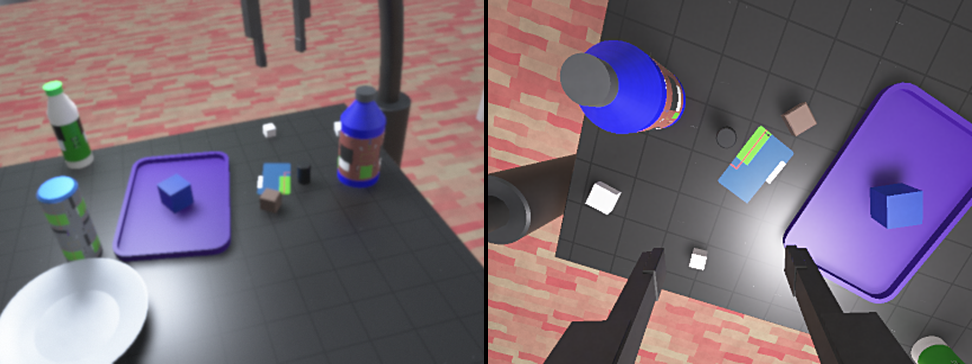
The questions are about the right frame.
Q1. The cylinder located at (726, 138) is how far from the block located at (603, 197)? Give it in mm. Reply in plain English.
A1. Straight line: 169 millimetres.

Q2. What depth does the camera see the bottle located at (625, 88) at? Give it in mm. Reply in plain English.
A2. The camera is 189 millimetres from the bottle located at (625, 88).

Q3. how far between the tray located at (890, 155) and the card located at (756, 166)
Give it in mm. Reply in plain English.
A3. Around 163 millimetres, point to point.

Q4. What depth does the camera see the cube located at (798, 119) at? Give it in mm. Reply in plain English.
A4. Depth: 302 millimetres.

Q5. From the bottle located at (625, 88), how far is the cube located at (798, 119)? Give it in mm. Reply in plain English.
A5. Roughly 185 millimetres.

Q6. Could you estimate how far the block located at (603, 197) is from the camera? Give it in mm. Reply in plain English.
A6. Around 336 millimetres.

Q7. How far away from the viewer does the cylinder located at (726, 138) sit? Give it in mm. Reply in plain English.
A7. It's roughly 297 millimetres from the lens.

